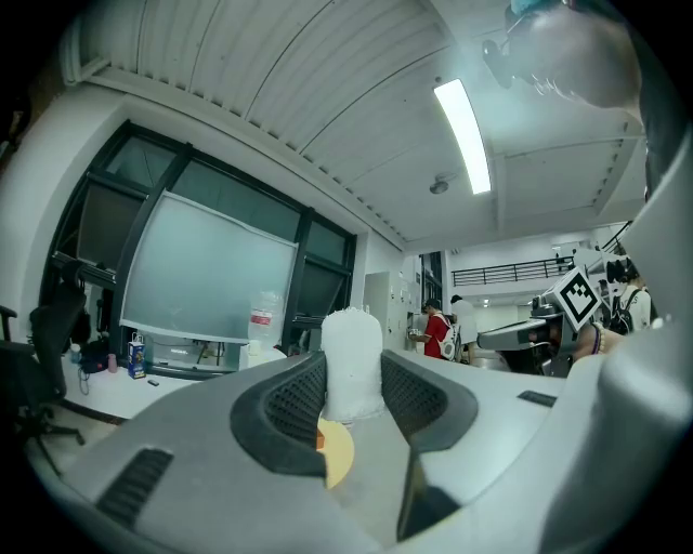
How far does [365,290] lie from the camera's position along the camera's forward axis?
231.7 cm

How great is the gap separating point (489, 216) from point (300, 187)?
288.2cm

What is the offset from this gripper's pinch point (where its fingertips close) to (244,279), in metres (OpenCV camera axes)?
(-1.083, -0.002, 1.402)

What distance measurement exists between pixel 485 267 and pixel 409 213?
7.03 m

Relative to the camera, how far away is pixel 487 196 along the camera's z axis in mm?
1727

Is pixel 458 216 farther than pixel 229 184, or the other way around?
pixel 458 216

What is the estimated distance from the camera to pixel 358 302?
2.32 metres

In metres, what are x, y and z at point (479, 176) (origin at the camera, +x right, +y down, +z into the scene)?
(1.230, -0.928, 1.169)

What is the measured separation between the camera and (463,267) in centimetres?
732.0

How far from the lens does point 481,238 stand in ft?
7.83

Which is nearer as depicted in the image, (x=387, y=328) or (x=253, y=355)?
(x=253, y=355)

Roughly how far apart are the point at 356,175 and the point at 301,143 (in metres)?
0.76

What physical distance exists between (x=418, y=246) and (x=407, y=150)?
2.09 metres

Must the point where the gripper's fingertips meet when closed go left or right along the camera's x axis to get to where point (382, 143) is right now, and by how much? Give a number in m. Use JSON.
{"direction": "right", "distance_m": 0.339}

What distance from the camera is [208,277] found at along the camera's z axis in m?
1.25

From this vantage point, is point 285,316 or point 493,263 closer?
point 285,316

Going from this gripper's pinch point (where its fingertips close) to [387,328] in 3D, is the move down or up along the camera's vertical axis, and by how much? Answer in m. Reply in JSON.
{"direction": "down", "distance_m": 0.606}

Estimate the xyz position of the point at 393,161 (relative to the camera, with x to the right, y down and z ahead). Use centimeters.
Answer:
(50.4, -128.3, 160.7)

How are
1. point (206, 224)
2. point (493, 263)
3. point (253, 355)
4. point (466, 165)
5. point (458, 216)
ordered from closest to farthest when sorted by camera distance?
point (253, 355)
point (466, 165)
point (206, 224)
point (458, 216)
point (493, 263)

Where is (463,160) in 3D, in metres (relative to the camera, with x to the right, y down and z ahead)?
(0.995, -0.991, 1.074)

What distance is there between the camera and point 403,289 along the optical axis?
2325 millimetres

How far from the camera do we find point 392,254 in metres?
3.10

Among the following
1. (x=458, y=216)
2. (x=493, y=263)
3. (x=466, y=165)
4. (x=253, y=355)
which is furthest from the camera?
(x=493, y=263)

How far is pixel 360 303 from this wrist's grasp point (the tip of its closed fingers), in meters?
2.23

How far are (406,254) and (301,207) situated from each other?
93.19 inches

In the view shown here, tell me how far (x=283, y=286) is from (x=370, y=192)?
1.71 meters

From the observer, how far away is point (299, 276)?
190.2cm
